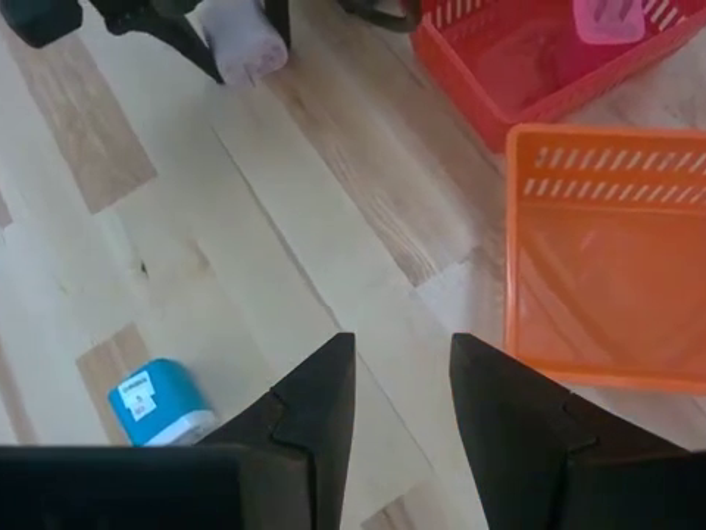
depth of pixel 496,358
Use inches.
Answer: 3.5 in.
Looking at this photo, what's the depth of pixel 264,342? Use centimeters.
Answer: The camera is 26.0 cm from pixel 264,342.
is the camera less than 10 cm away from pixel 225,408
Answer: no
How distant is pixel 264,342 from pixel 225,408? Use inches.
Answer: Close to 1.6 in.
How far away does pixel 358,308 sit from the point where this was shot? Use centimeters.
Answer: Looks like 26.0 cm.
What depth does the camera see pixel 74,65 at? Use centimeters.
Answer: Around 32.6 cm.
